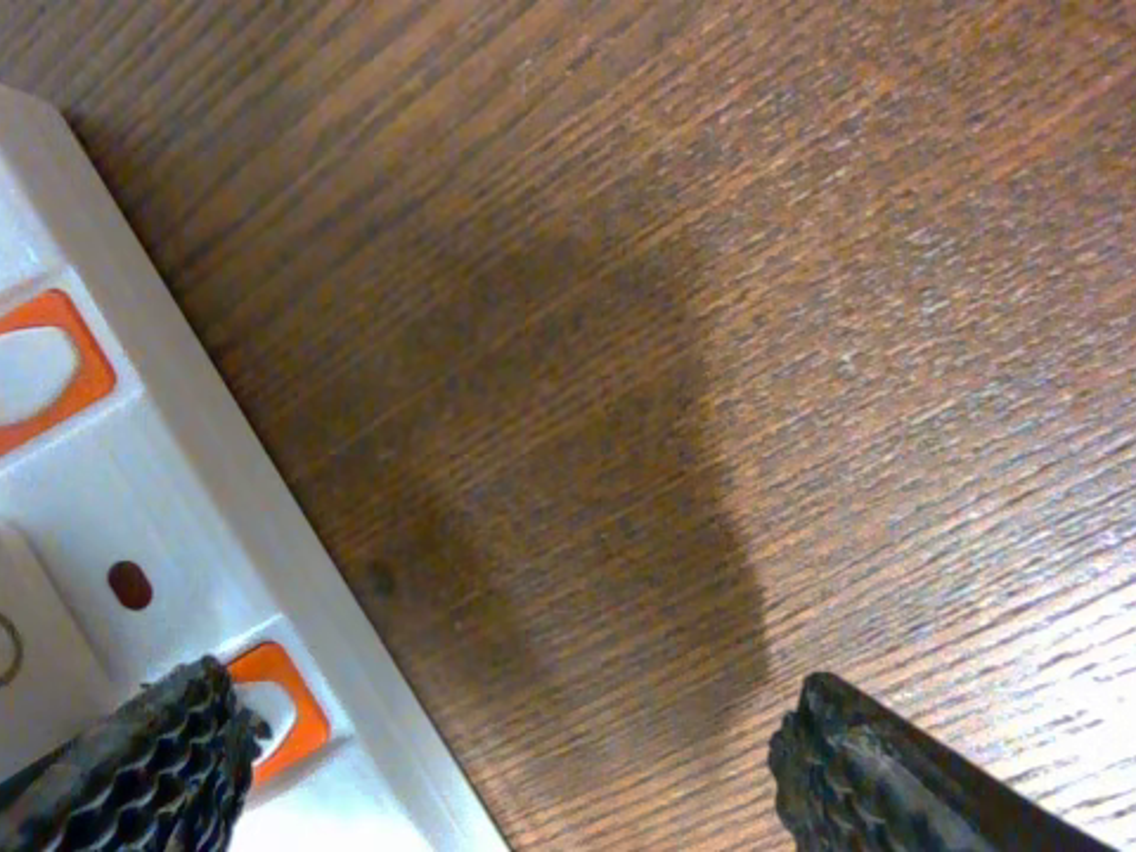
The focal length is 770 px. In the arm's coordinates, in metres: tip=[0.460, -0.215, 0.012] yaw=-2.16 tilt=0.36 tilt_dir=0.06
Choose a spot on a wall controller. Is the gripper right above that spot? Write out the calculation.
Wall controller: pixel (43, 540)
Going straight down, the gripper lands at: (547, 641)
Offset right in the image ~ -0.061 m
Offset up in the image ~ 0.019 m
Image right, in the arm's axes = (cos(yaw), sin(yaw)) = (cos(-2.16), sin(-2.16)) = (-0.556, -0.831)
Image up, in the arm's axes = (-sin(yaw), cos(yaw)) = (0.831, -0.556)
Move = offset right * image right + offset up * image up = -0.061 * (-0.556, -0.831) + 0.019 * (0.831, -0.556) = (0.050, 0.040) m
New position = tip + move = (0.460, -0.215) + (0.050, 0.040) = (0.510, -0.175) m
Distance to move = sqrt(0.050**2 + 0.040**2) = 0.064 m
Lined up (within 0.02 m)? 0.064 >= 0.02, so no
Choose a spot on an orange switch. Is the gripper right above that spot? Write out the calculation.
Orange switch: pixel (22, 375)
Going straight down, the gripper lands at: (547, 641)
Offset right in the image ~ -0.064 m
Offset up in the image ~ 0.040 m
Image right, in the arm's axes = (cos(yaw), sin(yaw)) = (cos(-2.16), sin(-2.16)) = (-0.556, -0.831)
Image up, in the arm's axes = (-sin(yaw), cos(yaw)) = (0.831, -0.556)
Move = offset right * image right + offset up * image up = -0.064 * (-0.556, -0.831) + 0.040 * (0.831, -0.556) = (0.069, 0.031) m
New position = tip + move = (0.460, -0.215) + (0.069, 0.031) = (0.529, -0.184) m
Distance to move = sqrt(0.069**2 + 0.031**2) = 0.076 m
Lined up (within 0.02 m)? 0.076 >= 0.02, so no
